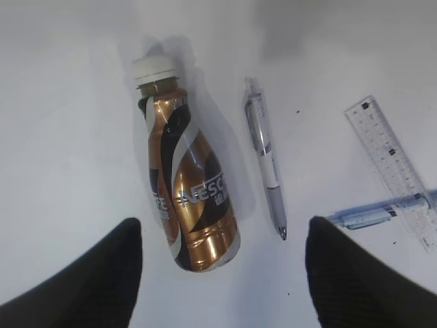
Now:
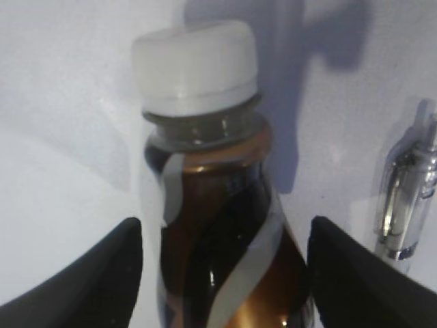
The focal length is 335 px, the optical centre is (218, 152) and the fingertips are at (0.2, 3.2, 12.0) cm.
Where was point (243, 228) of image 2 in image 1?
[181, 122]
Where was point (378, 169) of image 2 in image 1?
[239, 111]
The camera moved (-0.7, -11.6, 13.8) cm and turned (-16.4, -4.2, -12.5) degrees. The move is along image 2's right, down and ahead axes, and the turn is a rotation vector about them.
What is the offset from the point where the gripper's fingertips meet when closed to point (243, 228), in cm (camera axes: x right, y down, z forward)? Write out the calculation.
Same point in image 1: (181, 122)
Lens distortion: small
Corrected for the turn = (181, 122) rotated by (16.4, 4.2, 12.5) degrees = (223, 16)
Parallax in y = 16 - 228 = -212 px
Pixels from centre = 16 - 152 = -136 px
Depth = (focal length * move down - pixels from centre * move ahead) / parallax = (335 * (-11.6) - (-136) * 13.8) / (-212) = (-3886 - (-1876.8)) / (-212) = -2009.2 / (-212) = 9.5 cm
Right of the camera = (x - centre x) * depth / focal length = (243 - 218) * 9.5 / 335 = 0.7 cm
Down from the camera = (y - centre y) * depth / focal length = (228 - 152) * 9.5 / 335 = 2.2 cm
From the fingertips = (right, down, depth) - fingertips = (0.7, 2.2, 9.5) - (0.2, 3.2, 12.0) = (0.5, -1.0, -2.5) cm
Between the fingers? no
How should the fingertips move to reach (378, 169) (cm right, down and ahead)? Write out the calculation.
Same point in image 1: (239, 111)
Lens distortion: small
Corrected for the turn = (239, 111) rotated by (16.4, 4.2, 12.5) degrees = (287, 16)
Parallax in y = 16 - 169 = -153 px
Pixels from centre = 16 - 152 = -136 px
Depth = (focal length * move down - pixels from centre * move ahead) / parallax = (335 * (-11.6) - (-136) * 13.8) / (-153) = (-3886 - (-1876.8)) / (-153) = -2009.2 / (-153) = 13.1 cm
Right of the camera = (x - centre x) * depth / focal length = (378 - 218) * 13.1 / 335 = 6.3 cm
Down from the camera = (y - centre y) * depth / focal length = (169 - 152) * 13.1 / 335 = 0.7 cm
From the fingertips = (right, down, depth) - fingertips = (6.3, 0.7, 13.1) - (0.2, 3.2, 12.0) = (6.1, -2.5, 1.1) cm
Between the fingers? no
